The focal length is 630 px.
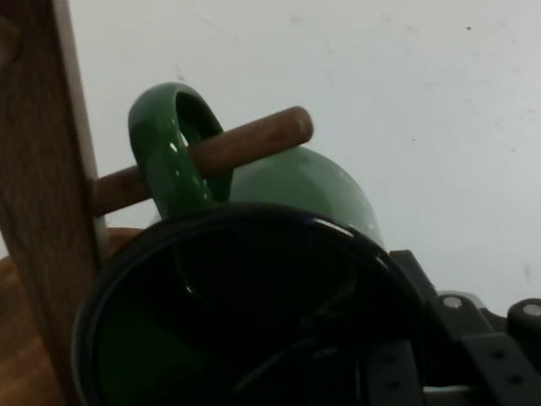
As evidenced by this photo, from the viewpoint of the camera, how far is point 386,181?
0.382 metres

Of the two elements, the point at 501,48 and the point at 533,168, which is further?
the point at 501,48

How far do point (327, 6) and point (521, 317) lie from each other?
0.378 metres

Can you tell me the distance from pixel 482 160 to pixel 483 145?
1.4 cm

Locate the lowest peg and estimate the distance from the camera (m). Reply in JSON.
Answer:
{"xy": [249, 142], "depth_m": 0.162}

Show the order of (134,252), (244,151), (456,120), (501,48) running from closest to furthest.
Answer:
(134,252)
(244,151)
(456,120)
(501,48)

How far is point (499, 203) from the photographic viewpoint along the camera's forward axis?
385 millimetres

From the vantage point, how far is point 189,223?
0.141 meters

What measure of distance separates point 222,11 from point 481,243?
0.788ft

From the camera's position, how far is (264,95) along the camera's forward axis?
0.411m

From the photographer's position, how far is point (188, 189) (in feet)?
0.490

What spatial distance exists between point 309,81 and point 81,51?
14.7cm

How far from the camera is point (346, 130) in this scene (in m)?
0.403

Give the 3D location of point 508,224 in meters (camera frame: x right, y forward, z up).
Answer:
(0.141, 0.376, -0.013)

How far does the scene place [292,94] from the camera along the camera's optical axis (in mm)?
415

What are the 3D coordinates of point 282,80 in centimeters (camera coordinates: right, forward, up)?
(0.8, 42.2, 8.1)

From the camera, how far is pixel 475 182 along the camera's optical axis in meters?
0.393

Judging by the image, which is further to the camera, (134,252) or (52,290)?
(52,290)
